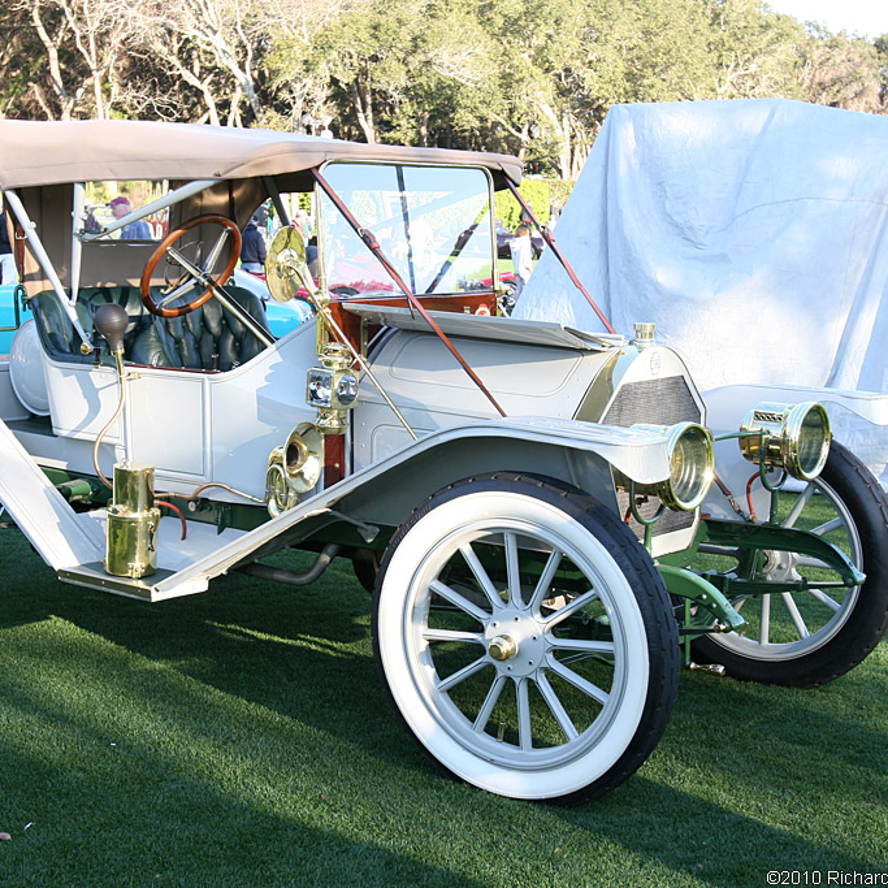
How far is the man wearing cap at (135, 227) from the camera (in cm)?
804.7
